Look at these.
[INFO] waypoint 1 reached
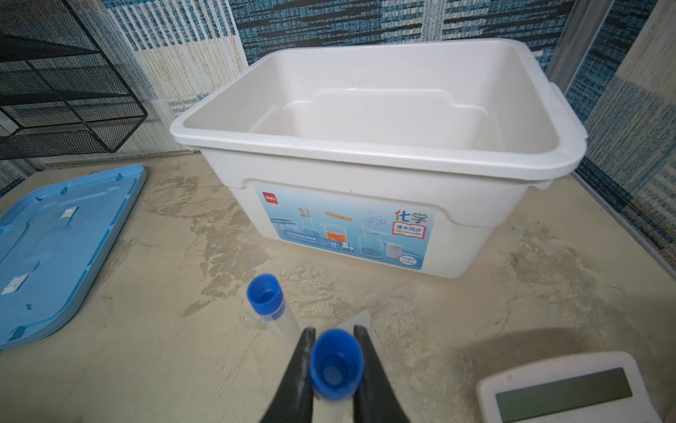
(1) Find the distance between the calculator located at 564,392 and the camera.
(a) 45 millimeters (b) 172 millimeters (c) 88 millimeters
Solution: (b) 172 millimeters
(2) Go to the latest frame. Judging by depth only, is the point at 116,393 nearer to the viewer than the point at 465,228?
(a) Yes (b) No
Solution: (b) No
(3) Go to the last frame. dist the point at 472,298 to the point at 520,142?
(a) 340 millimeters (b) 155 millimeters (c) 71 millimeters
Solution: (b) 155 millimeters
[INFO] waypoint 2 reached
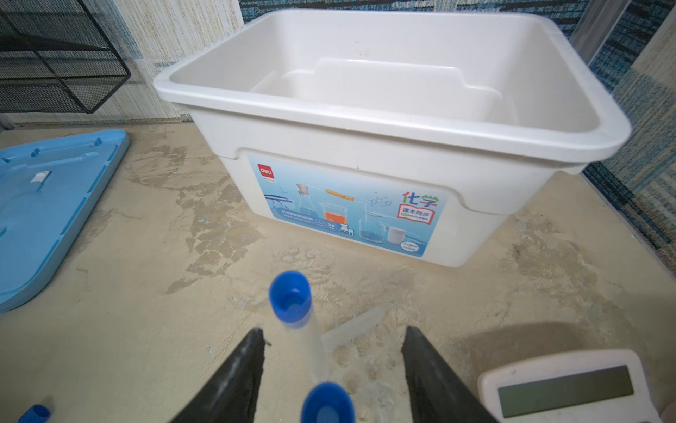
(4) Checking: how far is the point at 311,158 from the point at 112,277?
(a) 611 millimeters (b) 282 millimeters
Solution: (b) 282 millimeters
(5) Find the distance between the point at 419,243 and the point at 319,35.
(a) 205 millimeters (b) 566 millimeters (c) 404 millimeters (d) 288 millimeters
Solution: (d) 288 millimeters
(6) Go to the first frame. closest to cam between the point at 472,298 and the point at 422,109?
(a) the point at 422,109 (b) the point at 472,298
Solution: (b) the point at 472,298
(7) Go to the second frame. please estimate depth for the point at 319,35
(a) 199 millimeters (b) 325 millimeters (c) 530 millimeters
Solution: (b) 325 millimeters
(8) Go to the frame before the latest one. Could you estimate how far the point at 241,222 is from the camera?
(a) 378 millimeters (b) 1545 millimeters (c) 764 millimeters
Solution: (a) 378 millimeters
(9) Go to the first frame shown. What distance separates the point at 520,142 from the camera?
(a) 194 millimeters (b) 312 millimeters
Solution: (a) 194 millimeters
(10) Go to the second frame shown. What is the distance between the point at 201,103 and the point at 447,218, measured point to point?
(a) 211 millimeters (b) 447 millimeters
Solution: (a) 211 millimeters
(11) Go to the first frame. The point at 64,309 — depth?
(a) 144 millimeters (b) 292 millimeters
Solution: (b) 292 millimeters
